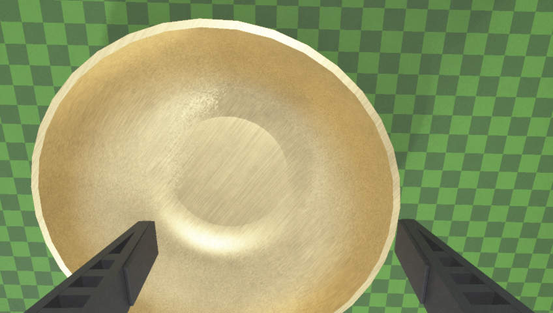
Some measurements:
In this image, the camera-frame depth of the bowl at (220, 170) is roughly 21.7 cm.
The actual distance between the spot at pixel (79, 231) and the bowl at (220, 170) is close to 7.6 cm.
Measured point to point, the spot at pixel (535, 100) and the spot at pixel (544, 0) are 4.8 cm apart.
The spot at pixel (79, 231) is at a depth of 19.7 cm.
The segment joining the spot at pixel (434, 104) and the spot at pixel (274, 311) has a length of 13.8 cm.
